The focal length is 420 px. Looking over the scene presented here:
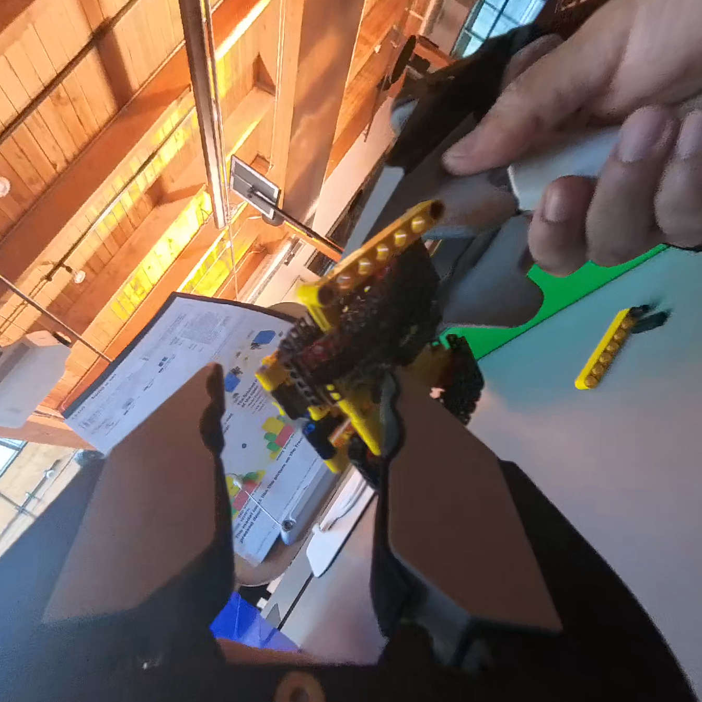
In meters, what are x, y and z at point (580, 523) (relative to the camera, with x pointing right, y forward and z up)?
(0.102, 0.192, -0.079)

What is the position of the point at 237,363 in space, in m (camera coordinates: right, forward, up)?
(-0.158, 0.562, -0.021)

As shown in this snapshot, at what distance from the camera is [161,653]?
58mm

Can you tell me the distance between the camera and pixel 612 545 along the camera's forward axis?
17.0 centimetres

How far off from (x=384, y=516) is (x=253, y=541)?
38.9 centimetres

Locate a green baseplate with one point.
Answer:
[574,286]

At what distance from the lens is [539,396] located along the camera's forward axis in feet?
1.006

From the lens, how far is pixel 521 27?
0.703 feet

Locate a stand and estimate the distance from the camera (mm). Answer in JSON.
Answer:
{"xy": [177, 368], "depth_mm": 593}

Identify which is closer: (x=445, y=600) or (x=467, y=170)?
(x=445, y=600)

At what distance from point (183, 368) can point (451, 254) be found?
1.548ft

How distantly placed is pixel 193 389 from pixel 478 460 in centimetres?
7.4

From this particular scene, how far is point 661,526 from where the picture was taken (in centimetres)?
15.9

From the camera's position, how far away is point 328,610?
0.375 metres

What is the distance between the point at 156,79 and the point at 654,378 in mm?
4636

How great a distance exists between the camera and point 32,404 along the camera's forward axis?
2.889 m

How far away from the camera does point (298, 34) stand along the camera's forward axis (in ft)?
15.484

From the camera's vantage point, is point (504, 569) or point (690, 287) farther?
point (690, 287)

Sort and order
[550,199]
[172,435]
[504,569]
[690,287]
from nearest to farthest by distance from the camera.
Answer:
[504,569]
[172,435]
[550,199]
[690,287]

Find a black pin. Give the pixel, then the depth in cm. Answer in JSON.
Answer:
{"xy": [646, 321], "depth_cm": 25.1}
